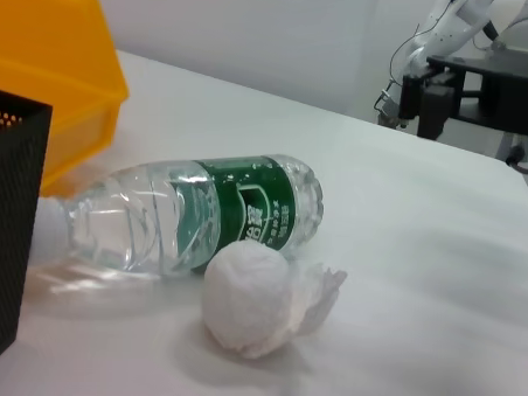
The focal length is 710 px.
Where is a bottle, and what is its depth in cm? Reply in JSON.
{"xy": [199, 214], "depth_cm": 37.7}
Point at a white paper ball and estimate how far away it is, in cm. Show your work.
Position in the image: (257, 297)
Edge pixels: (203, 283), (322, 324)
Span in pixels = √((322 - 203)² + (324 - 283)²) = 126 px
Real span ≈ 6.2 cm
Distance from the camera = focal length × real span / span in pixels = 710 × 6.2 / 126 = 34.9 cm
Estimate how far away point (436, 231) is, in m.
0.546
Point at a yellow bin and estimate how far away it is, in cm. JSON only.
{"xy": [6, 58], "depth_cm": 48.9}
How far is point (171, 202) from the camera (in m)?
0.374
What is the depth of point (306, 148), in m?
0.666
